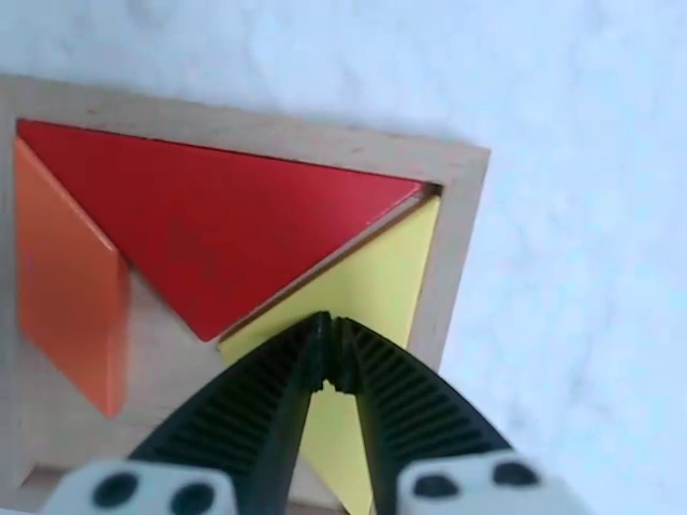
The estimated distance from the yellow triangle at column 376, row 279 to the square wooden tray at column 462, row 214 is 1.0 inches.
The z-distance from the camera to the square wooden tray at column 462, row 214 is 4.4 inches.
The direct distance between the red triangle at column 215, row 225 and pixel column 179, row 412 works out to 1.7 inches.
